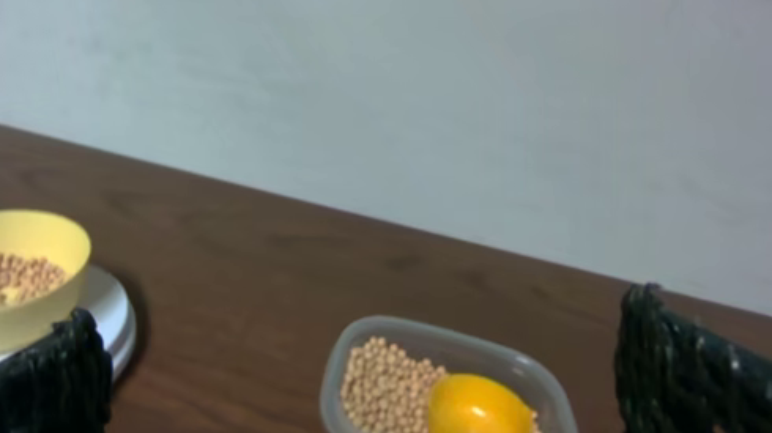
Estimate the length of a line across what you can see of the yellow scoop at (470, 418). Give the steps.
Actual size ≈ 6.6 cm
Endpoints: (429, 418), (533, 418)
Apparent size = 533 - 429 = 104 px
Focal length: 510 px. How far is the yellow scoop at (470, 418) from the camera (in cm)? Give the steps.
Distance from the camera = focal length × actual size / apparent size = 510 × 6.6 / 104 = 32.4 cm
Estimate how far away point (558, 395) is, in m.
0.34
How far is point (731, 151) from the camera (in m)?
0.57
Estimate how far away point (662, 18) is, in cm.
53.2
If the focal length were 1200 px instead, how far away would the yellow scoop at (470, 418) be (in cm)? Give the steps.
Distance from the camera = focal length × actual size / apparent size = 1200 × 6.6 / 104 = 76.2 cm
